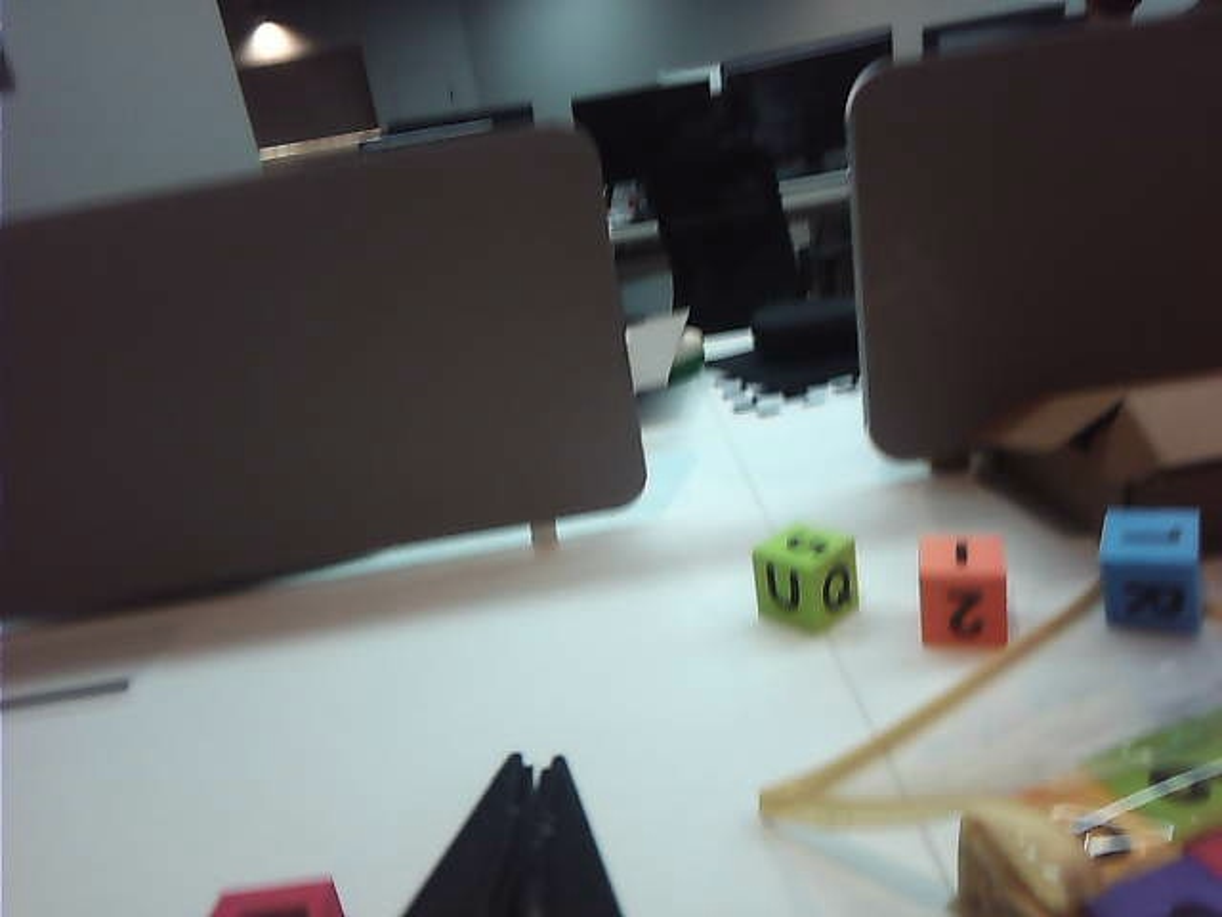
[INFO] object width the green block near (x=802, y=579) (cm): 7.0
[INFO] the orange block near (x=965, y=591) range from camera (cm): 53.8
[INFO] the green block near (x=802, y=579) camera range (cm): 57.6
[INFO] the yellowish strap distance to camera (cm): 47.9
